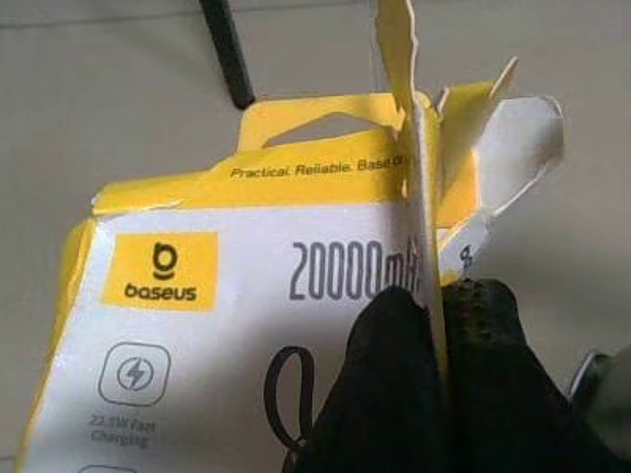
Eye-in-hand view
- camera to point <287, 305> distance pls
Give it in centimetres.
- It's 12.7 centimetres away.
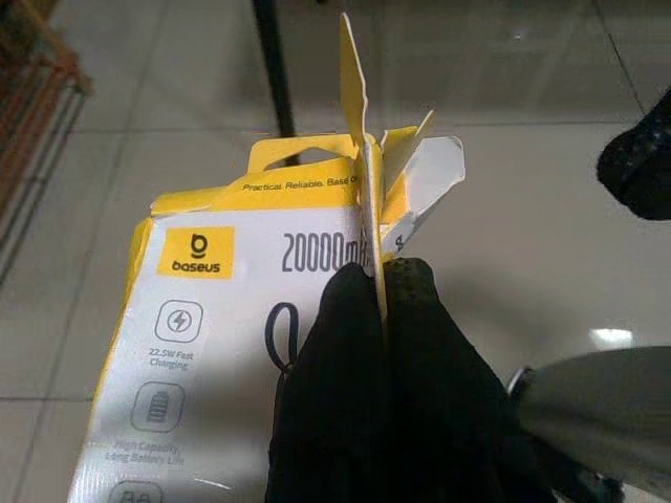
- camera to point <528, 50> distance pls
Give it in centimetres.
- It's 96.6 centimetres away.
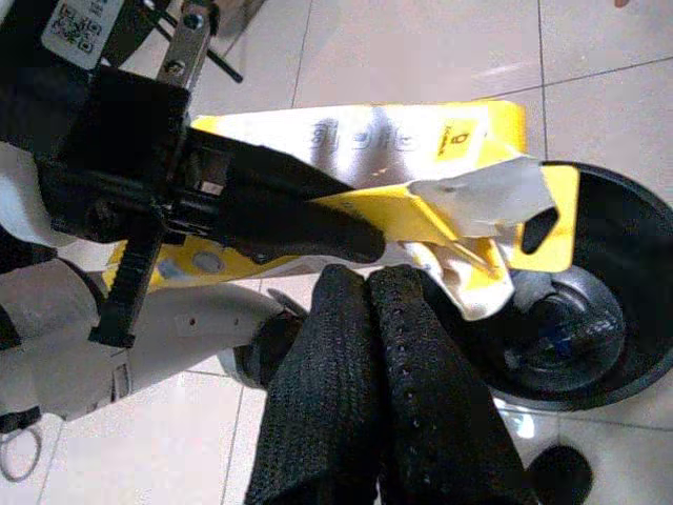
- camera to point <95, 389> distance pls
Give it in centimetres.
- It's 23.6 centimetres away.
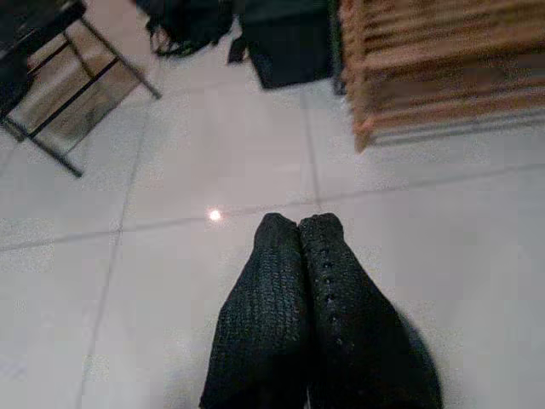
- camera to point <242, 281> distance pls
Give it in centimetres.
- It's 6.9 centimetres away.
